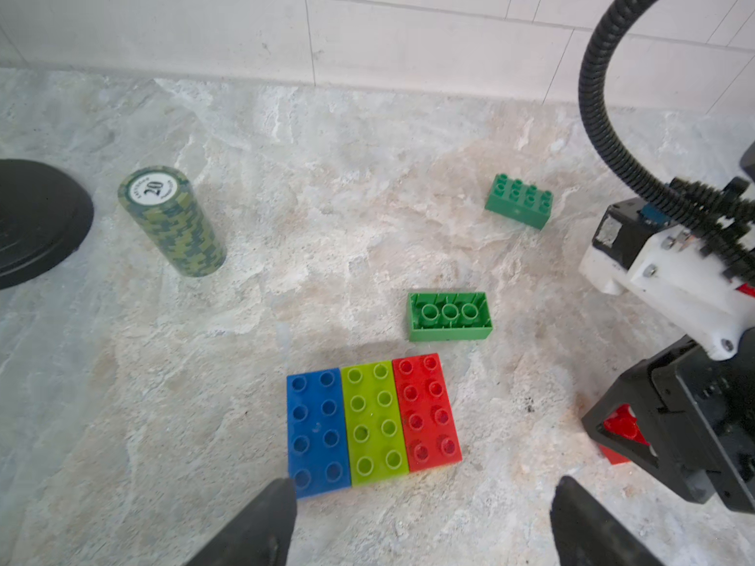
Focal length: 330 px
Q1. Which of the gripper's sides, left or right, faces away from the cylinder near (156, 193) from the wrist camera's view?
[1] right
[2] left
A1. 1

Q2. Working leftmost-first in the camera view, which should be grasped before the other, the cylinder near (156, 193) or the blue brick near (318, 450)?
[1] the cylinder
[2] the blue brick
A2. 1

